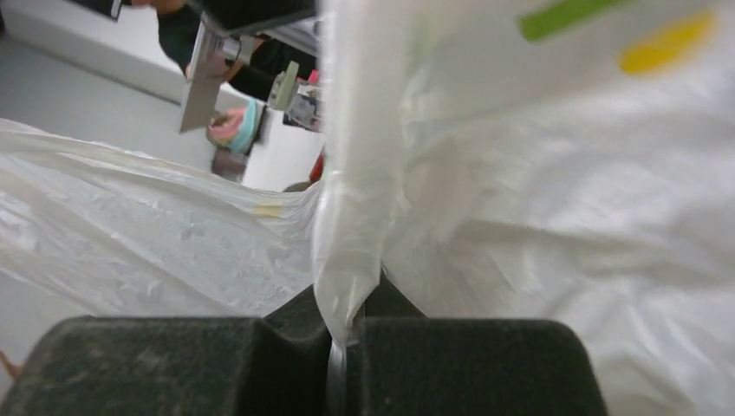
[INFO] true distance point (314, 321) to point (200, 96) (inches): 39.3
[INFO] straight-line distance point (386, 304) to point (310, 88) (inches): 36.1
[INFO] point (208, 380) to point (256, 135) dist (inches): 125.7
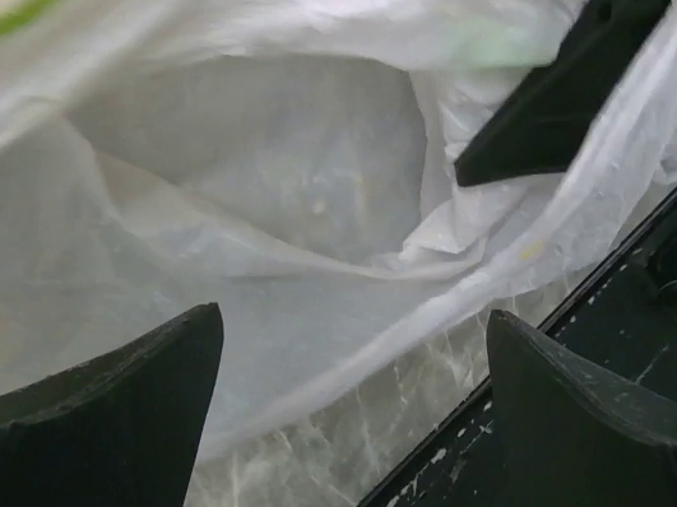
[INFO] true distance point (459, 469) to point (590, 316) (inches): 5.2
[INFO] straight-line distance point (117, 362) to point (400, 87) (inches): 9.9
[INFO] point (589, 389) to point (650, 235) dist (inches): 13.2
